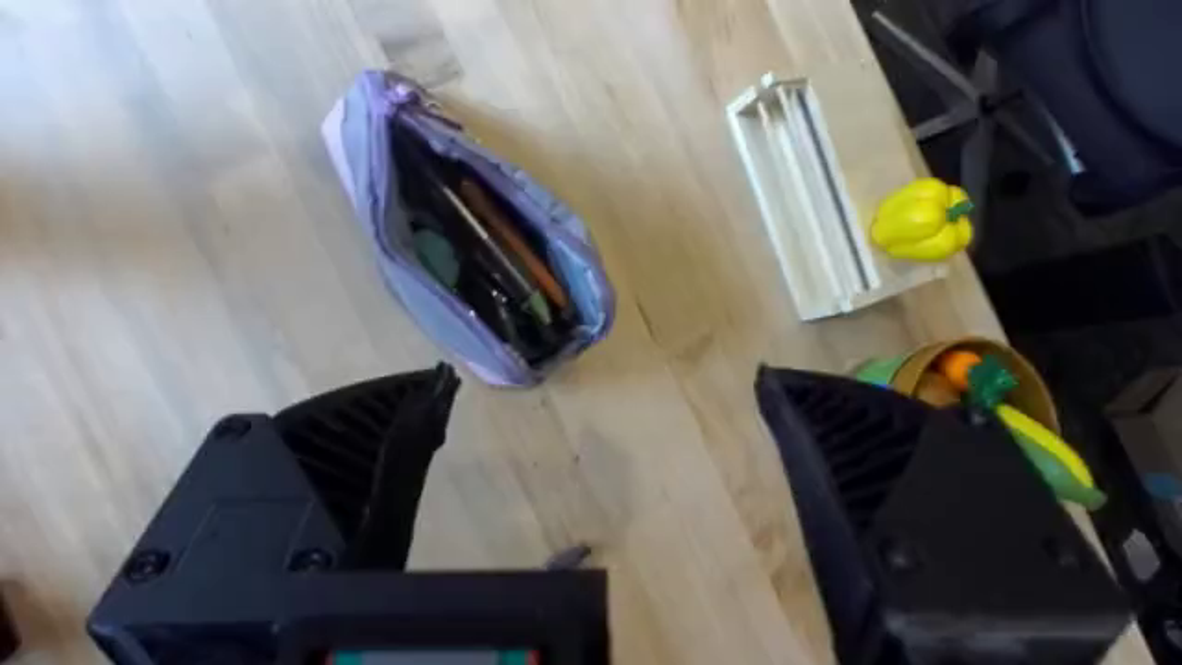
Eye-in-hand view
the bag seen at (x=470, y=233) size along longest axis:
208 mm
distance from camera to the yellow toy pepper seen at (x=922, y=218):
468 mm
